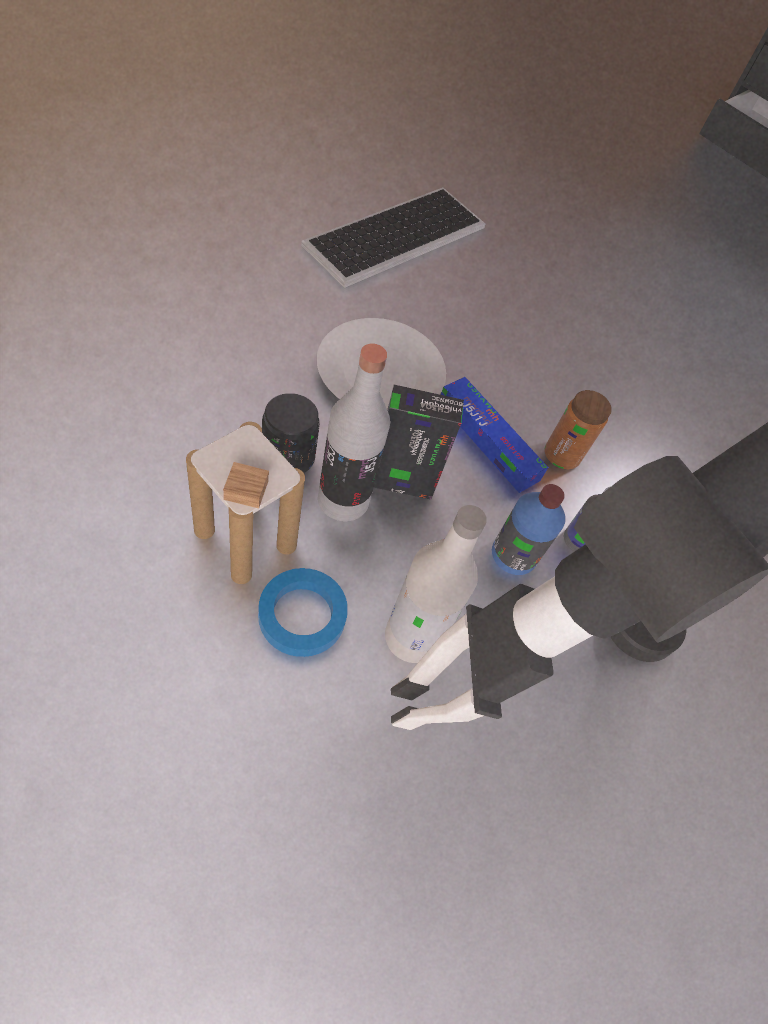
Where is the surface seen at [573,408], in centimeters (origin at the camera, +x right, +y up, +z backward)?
(27.9, 15.2, -107.3)

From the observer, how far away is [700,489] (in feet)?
1.466

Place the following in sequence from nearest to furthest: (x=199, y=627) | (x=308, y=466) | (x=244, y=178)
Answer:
(x=199, y=627) → (x=308, y=466) → (x=244, y=178)

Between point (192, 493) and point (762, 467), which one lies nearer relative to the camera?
point (762, 467)

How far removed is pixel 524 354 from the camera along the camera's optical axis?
1.291 m

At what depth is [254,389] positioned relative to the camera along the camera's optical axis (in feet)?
3.774

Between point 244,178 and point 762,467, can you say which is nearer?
point 762,467

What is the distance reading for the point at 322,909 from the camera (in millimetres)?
784

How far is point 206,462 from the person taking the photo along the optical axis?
863 mm

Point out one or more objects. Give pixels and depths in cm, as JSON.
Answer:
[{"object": "bottle", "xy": [436, 588], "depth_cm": 78.6}]

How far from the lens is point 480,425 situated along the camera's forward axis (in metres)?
1.134

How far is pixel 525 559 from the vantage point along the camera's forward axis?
100.7 cm

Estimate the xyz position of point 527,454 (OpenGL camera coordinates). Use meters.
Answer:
(0.220, 0.088, -1.118)

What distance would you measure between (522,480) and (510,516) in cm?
13.3

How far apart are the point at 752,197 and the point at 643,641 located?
1258mm

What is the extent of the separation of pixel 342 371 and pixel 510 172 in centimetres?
73.0

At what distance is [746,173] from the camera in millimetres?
1747

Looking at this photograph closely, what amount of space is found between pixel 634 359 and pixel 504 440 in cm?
37.9
